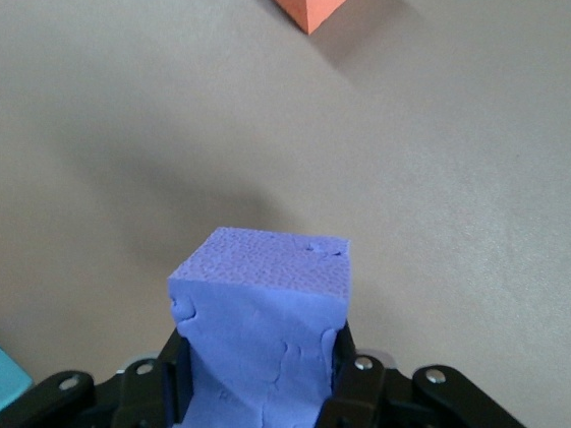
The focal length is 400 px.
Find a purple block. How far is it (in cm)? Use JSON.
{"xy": [260, 298], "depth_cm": 12.4}
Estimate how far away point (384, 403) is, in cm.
10.3
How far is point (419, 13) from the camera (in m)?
0.25
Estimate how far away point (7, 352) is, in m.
0.28
